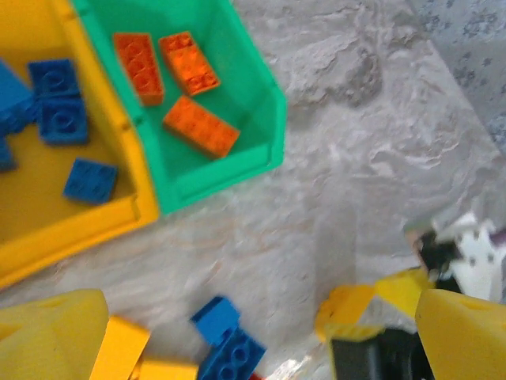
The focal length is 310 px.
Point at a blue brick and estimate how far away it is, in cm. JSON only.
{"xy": [92, 180], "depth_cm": 23.8}
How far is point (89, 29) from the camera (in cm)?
21.1
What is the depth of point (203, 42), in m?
0.306
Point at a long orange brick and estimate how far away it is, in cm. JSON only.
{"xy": [185, 59], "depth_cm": 29.6}
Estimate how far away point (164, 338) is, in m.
0.245
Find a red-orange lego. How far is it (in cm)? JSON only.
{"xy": [134, 47], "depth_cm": 27.9}
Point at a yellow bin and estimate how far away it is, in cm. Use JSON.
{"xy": [64, 222], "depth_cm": 20.4}
